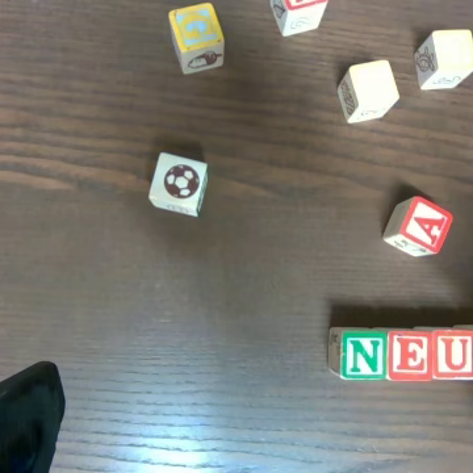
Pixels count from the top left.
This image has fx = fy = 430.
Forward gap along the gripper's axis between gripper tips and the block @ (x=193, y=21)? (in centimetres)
24.1
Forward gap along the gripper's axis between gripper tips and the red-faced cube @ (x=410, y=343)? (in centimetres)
14.1
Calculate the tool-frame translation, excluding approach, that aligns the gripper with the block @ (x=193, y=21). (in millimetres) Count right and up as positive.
(-47, 77)
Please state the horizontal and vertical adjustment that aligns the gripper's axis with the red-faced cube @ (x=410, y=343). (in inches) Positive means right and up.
(3.6, -4.2)
